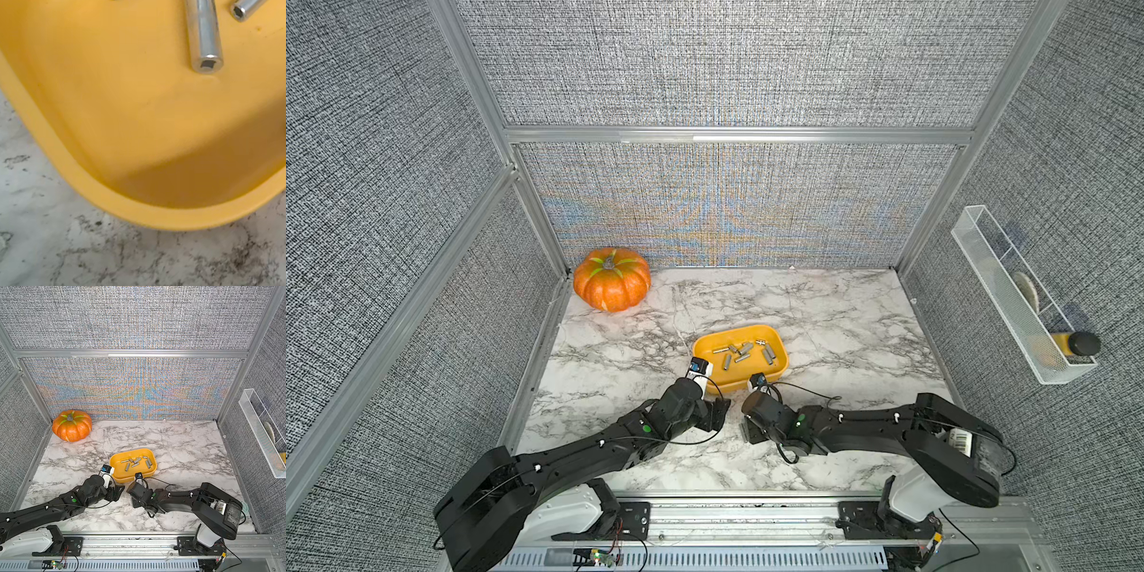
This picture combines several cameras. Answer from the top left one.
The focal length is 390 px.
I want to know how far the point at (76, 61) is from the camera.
~20.9 cm
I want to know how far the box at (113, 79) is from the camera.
~20.6 cm
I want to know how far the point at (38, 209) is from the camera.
~19.1 cm
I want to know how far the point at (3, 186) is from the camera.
~19.5 cm
